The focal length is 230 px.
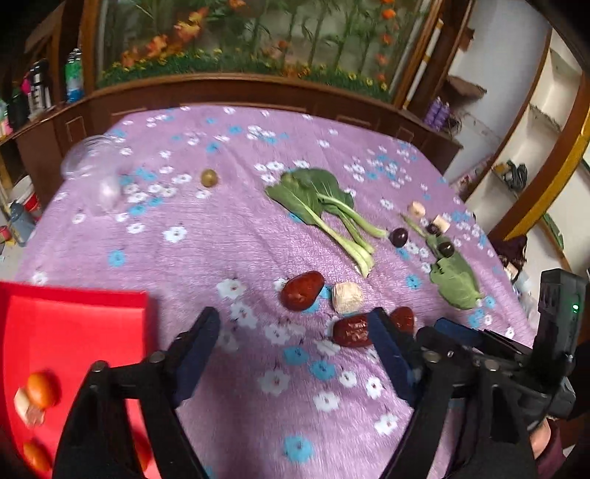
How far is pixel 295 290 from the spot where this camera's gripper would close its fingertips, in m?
0.061

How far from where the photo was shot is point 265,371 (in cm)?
16.7

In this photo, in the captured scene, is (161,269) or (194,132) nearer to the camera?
(161,269)

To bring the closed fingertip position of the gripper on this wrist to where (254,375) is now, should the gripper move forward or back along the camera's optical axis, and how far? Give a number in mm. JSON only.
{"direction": "forward", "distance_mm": 33}

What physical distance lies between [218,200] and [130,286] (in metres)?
0.148

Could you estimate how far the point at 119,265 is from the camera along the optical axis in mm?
187

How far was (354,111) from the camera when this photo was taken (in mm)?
1111

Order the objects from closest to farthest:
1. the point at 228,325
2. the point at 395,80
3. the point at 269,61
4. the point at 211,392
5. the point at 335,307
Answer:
the point at 211,392, the point at 228,325, the point at 335,307, the point at 269,61, the point at 395,80

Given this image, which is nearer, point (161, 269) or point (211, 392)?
point (211, 392)

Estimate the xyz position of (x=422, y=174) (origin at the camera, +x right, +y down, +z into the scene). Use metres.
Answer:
(0.319, -0.183, 0.480)

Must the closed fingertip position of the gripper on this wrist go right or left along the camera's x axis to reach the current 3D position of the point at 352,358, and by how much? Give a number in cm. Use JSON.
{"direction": "right", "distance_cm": 5.4}

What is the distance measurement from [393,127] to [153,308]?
5.025ft

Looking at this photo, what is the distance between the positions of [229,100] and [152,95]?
0.418 metres

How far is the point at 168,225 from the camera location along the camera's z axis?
0.231 metres

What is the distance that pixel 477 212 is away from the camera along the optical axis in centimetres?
108.9

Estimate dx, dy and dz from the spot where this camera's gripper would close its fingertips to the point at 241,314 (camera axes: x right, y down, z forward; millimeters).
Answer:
(-47, 24, 62)

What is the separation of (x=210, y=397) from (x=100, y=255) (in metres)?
0.192

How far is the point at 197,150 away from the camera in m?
0.329

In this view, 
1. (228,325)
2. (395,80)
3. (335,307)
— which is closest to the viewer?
(228,325)

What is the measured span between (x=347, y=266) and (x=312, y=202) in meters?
0.092

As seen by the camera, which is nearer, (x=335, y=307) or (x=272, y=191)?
(x=335, y=307)

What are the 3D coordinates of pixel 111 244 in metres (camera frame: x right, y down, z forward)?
(-0.209, -0.005, 0.197)

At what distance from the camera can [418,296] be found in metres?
0.243

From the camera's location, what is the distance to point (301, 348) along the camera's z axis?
18.5 centimetres

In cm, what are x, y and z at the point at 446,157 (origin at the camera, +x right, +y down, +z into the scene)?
(110.9, -66.0, 128.3)

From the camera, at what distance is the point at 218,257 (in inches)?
8.78

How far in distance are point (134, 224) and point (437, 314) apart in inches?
15.25
